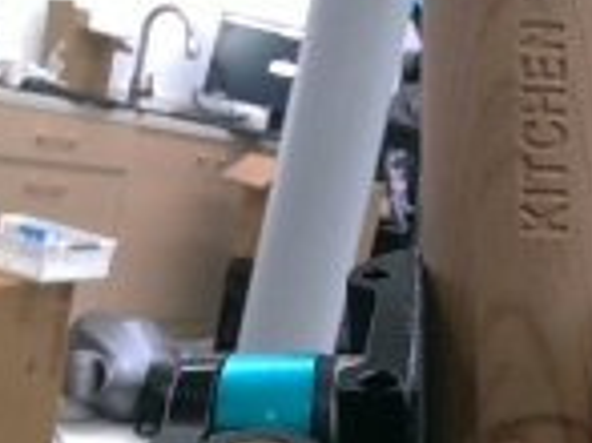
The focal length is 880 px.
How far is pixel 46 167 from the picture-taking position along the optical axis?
281.4cm

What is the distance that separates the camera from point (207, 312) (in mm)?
3339

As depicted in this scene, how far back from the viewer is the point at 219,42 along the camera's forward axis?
3.69 m

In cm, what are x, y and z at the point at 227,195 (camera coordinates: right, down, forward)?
(-23.7, -9.0, 333.4)

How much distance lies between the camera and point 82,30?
3.33 m

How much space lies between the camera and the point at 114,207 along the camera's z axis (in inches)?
117.84

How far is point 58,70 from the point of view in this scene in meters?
3.28

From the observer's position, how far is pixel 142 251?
3100mm

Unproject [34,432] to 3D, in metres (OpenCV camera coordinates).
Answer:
(-0.543, 0.451, 1.929)

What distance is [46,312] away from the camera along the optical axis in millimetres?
1900

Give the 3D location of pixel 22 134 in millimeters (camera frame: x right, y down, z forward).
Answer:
(-783, -245, 2750)

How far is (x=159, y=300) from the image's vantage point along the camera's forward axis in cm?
317.0
